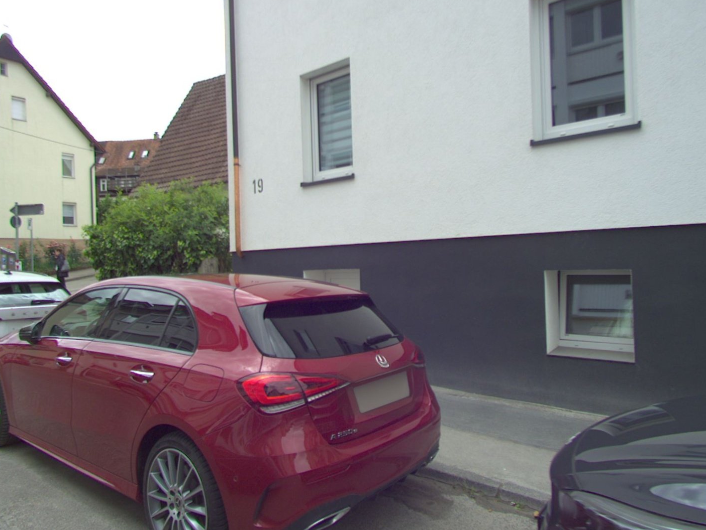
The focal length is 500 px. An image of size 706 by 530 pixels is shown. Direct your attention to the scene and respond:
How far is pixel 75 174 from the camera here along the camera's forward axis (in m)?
31.0

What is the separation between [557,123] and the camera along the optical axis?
494 cm

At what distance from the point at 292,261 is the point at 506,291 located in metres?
2.93

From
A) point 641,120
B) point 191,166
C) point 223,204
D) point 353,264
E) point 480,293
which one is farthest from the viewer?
point 191,166

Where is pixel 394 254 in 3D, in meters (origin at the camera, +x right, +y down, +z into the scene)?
(0.47, -0.11, 5.74)

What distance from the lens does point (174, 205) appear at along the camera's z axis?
917cm

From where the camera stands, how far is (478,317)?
5.19 m

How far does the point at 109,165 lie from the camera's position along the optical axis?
51032 mm

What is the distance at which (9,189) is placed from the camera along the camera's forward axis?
1096 inches

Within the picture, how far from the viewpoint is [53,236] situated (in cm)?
2977

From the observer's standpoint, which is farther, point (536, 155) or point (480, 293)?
point (480, 293)

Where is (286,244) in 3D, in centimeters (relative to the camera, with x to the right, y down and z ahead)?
(-91, -27, 676)

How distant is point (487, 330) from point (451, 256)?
83 centimetres

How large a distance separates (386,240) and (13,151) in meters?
30.9

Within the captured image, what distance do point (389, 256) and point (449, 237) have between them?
0.81 meters

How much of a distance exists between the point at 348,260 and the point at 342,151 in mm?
1592

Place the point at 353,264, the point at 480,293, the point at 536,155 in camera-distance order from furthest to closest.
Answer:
the point at 353,264
the point at 480,293
the point at 536,155

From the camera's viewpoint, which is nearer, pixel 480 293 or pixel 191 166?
pixel 480 293

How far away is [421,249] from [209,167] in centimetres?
1767

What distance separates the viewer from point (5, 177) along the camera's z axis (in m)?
27.7

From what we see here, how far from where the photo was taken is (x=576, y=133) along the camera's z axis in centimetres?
459

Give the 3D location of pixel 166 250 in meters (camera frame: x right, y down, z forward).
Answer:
(-3.37, -0.26, 8.76)

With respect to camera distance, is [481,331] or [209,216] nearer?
[481,331]
